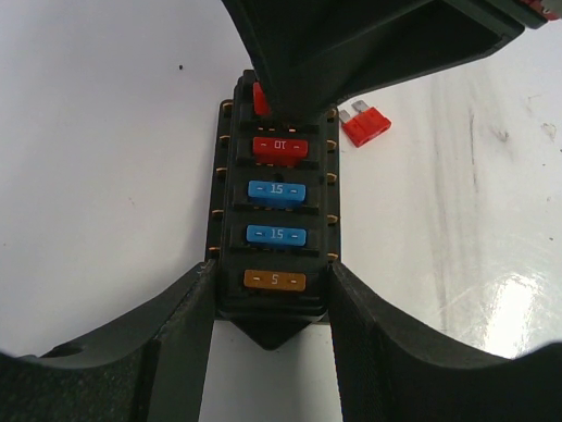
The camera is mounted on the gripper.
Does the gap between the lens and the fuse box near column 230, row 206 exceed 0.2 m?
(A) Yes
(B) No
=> (B)
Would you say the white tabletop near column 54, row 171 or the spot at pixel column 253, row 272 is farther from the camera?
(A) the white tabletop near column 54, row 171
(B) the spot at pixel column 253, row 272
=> (A)
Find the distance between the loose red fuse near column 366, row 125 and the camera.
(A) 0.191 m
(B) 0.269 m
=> (A)
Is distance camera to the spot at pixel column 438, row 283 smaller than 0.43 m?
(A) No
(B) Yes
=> (B)
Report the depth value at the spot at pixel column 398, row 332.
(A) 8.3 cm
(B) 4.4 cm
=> (A)
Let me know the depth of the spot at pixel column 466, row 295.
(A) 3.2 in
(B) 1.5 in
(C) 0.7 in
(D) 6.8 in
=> (D)
